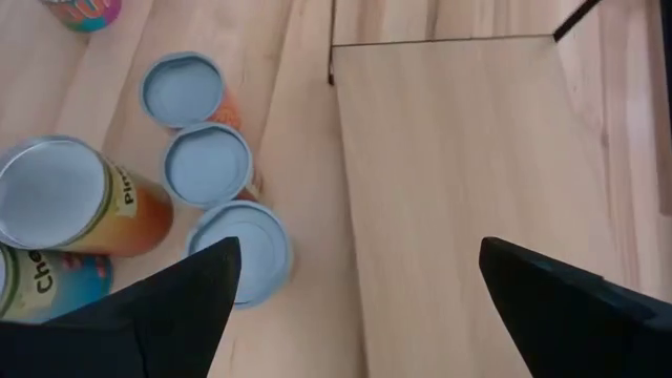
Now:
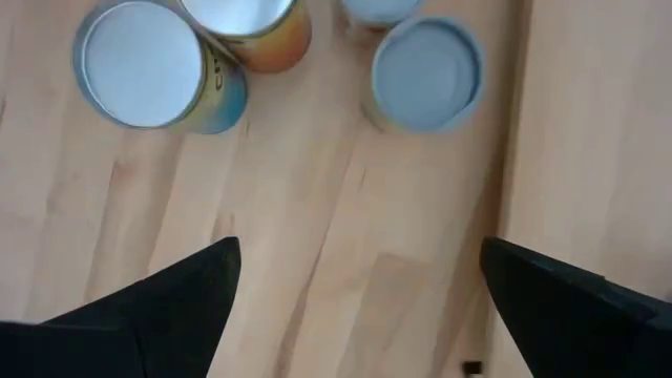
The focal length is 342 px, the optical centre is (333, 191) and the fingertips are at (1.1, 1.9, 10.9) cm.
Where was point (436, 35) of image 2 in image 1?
[247, 213]
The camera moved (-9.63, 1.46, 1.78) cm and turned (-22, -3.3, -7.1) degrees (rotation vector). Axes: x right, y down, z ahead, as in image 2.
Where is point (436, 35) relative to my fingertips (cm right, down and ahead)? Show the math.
In image 1: (247, 213)
Lens distortion: small
Without the rotation = (247, 213) rotated by (22, 3.3, 7.1) degrees = (270, 68)
Parallax in x = 270 - 436 = -166 px
Pixels from centre = 270 - 333 = -63 px
Depth = (focal length · move right - pixels from centre · move ahead) / parallax = (342 · (-9.63) - (-63) · 1.78) / (-166) = (-3293.46 - (-112.14)) / (-166) = -3181.32 / (-166) = 19.2 cm
Right of the camera = (x - centre x) · depth / focal length = (436 - 333) · 19.2 / 342 = 5.8 cm
Down from the camera = (y - centre y) · depth / focal length = (35 - 191) · 19.2 / 342 = -8.8 cm
Offset = (right, down, depth) - fingertips = (5.8, -8.8, 19.2) - (1.1, 1.9, 10.9) = (4.7, -10.7, 8.3) cm
Would closing now pinch that exact spot? no
